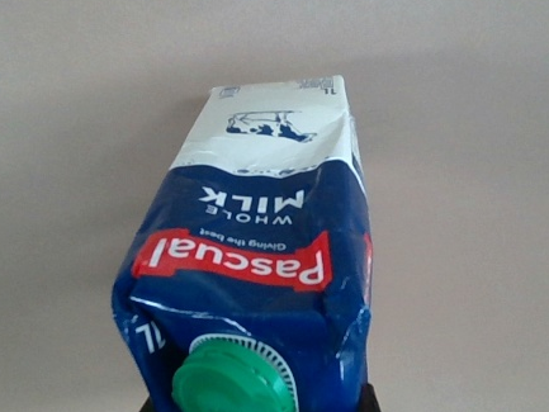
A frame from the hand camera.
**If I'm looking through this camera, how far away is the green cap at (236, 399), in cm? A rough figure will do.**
It's roughly 12 cm from the lens.

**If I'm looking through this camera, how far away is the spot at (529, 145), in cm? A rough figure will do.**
It's roughly 39 cm from the lens.

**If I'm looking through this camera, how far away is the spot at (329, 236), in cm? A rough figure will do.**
It's roughly 14 cm from the lens.

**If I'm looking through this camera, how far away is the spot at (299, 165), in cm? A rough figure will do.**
It's roughly 19 cm from the lens.

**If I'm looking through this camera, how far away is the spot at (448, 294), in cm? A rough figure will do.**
It's roughly 43 cm from the lens.

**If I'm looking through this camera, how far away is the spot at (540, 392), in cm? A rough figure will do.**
It's roughly 47 cm from the lens.

